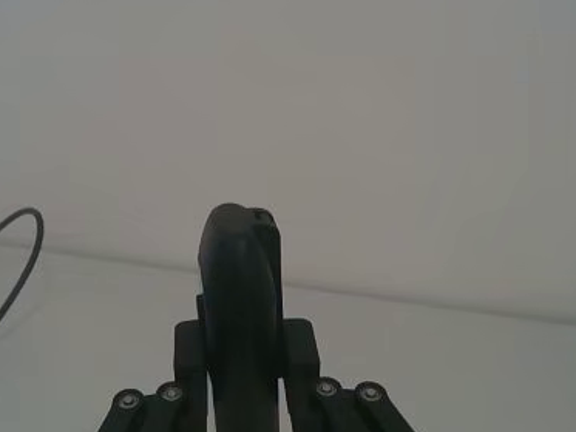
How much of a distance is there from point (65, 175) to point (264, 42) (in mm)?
224

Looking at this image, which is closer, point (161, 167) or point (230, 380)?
point (230, 380)

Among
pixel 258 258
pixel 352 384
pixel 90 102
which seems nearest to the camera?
pixel 258 258

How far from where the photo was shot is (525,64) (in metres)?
0.438

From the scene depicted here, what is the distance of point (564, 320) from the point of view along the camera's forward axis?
1.699 feet

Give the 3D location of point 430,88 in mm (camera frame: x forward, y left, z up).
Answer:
(455, -102, 92)

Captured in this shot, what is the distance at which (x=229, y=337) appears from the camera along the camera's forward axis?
15.9 centimetres

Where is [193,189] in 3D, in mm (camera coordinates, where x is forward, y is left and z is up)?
(526, 83, 24)

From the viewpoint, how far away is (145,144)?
0.514 meters

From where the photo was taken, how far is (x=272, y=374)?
0.163m

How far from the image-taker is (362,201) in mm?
505

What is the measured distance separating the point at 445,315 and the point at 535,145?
0.472 feet

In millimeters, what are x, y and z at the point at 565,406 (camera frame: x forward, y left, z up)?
(418, -183, -126)

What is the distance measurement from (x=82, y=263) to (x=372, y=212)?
0.253 m

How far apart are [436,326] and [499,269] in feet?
0.259

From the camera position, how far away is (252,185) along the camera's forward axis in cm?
51.6

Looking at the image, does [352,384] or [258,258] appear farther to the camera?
[352,384]

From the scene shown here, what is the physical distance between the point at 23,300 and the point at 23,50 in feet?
0.688

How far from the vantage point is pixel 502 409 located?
1.342ft

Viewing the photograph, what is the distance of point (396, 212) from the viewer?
50.4cm

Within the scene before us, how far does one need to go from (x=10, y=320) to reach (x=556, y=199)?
42.3 cm

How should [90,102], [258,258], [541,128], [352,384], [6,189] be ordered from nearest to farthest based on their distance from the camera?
[258,258], [352,384], [541,128], [90,102], [6,189]
